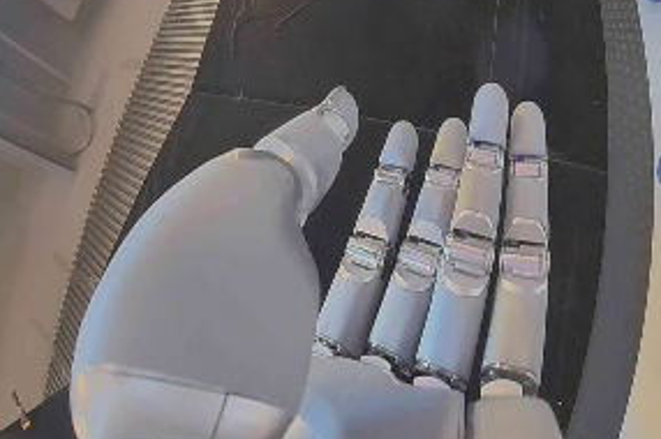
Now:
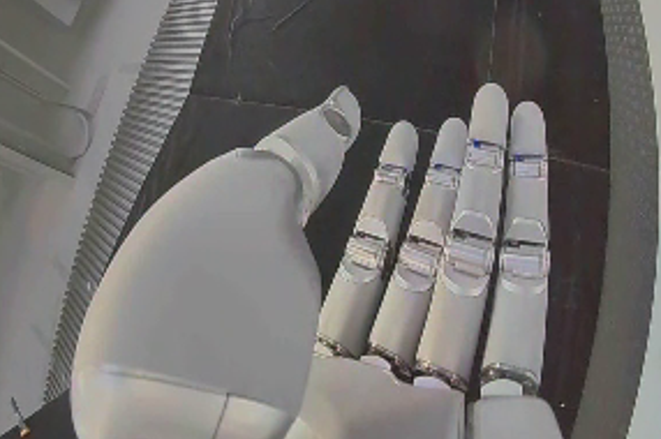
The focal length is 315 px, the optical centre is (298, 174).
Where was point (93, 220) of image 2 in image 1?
[95, 215]
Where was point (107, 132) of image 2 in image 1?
[109, 128]
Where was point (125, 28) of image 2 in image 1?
[128, 24]
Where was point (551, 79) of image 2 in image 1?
[551, 81]
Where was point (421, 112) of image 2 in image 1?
[421, 111]
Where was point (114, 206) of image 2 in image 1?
[116, 202]
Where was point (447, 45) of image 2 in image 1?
[448, 45]
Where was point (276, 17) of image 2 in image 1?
[278, 15]
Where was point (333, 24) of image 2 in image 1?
[336, 23]
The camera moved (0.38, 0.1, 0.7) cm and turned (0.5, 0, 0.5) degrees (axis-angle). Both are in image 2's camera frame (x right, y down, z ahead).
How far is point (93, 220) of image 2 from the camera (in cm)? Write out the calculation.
Same point in image 1: (95, 215)
Lens distortion: too large to triangulate
Depth by eye ≈ 151.2 cm
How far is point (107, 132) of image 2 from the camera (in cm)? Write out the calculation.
Same point in image 1: (109, 128)
Lens distortion: too large to triangulate
Depth by eye ≈ 164.5 cm
